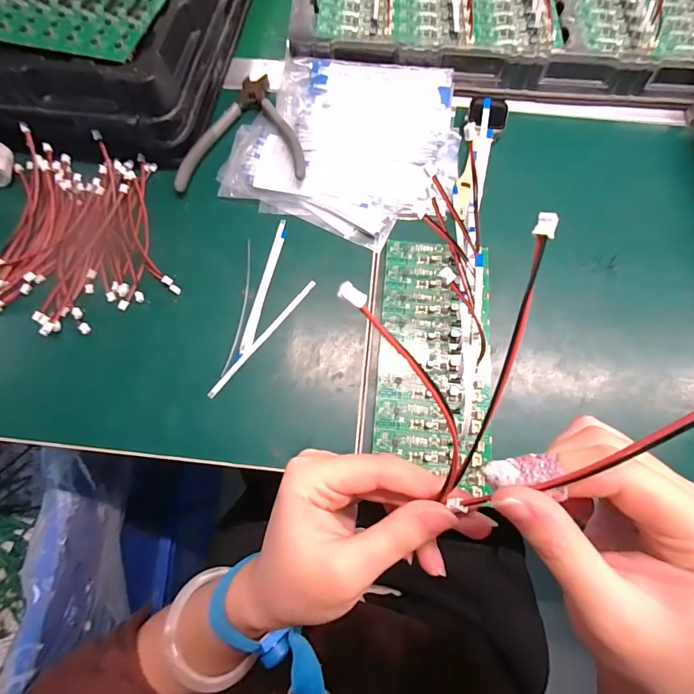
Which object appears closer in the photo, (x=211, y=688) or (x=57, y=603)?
(x=211, y=688)

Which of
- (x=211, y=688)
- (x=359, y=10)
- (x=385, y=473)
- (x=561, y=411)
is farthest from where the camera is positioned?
(x=359, y=10)

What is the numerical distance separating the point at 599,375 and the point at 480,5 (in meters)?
0.39

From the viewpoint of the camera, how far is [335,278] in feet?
1.05

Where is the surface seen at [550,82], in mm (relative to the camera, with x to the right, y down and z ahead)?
(195, -253, 359)

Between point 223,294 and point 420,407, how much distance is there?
178 mm

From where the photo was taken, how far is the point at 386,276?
0.32 m

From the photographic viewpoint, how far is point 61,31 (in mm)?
312

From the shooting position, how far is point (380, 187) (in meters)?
0.33

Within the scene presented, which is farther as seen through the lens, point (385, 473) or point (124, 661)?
point (124, 661)

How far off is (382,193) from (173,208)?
181 mm

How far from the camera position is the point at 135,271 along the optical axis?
0.32m

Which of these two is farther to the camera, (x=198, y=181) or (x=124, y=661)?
(x=198, y=181)

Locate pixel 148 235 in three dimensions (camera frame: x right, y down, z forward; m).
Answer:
(-0.170, -0.096, 0.327)

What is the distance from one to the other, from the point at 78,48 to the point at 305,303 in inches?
11.15

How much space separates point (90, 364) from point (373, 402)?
21.5cm

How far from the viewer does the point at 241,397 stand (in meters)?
0.30

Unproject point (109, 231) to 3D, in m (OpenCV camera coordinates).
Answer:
(-0.201, -0.098, 0.324)

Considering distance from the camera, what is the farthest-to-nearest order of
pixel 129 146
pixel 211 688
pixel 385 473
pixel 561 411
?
pixel 129 146 > pixel 561 411 > pixel 211 688 > pixel 385 473

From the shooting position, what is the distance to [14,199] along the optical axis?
0.34m

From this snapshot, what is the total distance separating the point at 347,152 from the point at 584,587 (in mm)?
333

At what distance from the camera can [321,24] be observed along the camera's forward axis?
37.1 cm

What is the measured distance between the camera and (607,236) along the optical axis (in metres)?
0.34
